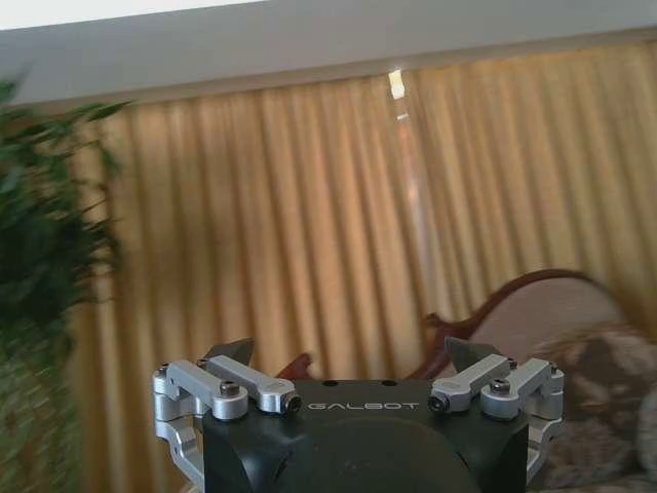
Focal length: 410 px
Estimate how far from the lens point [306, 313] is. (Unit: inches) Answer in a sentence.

Seen from the camera, point [306, 313] lies at a depth of 86.4 in.

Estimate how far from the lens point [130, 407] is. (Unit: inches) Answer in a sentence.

Seen from the camera, point [130, 407] lies at a depth of 82.6 in.

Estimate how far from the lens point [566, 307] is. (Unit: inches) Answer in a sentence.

Seen from the camera, point [566, 307] lies at a depth of 64.2 in.

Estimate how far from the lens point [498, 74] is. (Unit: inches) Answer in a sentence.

Seen from the camera, point [498, 74] lies at a depth of 95.4 in.

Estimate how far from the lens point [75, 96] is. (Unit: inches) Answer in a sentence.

Seen from the camera, point [75, 96] lies at a depth of 78.8 in.

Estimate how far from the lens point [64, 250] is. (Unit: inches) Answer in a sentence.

Seen from the camera, point [64, 250] lies at a depth of 58.3 in.

